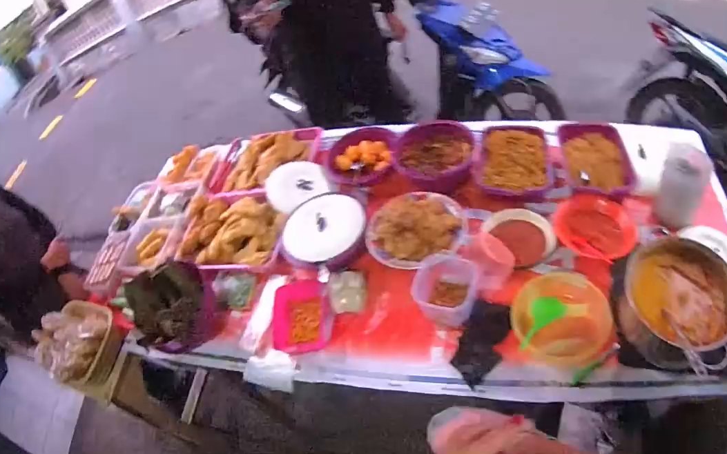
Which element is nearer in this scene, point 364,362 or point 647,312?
point 647,312

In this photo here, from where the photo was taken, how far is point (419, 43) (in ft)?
5.06

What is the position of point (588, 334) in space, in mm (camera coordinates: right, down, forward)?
(438, 204, 727)

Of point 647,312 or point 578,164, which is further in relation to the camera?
point 578,164

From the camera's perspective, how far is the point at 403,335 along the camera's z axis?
874 millimetres

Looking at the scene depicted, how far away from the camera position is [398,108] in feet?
5.84

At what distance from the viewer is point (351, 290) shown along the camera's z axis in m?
0.95

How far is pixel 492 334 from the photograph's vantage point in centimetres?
76.8

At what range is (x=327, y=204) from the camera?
105.6cm

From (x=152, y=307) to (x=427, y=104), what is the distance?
4.498 ft

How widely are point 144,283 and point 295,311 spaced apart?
1.278ft

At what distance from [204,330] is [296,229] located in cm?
33.9

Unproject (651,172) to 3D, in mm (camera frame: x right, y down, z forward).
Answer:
(742, -169, 922)

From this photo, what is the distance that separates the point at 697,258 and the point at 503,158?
1.873 ft

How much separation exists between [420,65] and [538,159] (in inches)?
31.28

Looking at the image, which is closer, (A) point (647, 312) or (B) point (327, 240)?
(A) point (647, 312)

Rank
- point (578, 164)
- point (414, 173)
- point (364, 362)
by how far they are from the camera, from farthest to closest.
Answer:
point (414, 173) > point (578, 164) > point (364, 362)

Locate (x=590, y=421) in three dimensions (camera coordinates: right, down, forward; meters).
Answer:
(0.725, 0.624, 1.123)

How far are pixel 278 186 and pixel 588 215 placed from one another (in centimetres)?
79.8

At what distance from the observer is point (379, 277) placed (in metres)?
0.96

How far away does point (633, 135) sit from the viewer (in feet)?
3.25

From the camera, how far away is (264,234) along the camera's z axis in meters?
1.11

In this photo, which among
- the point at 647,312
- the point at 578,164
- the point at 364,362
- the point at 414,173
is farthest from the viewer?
the point at 414,173
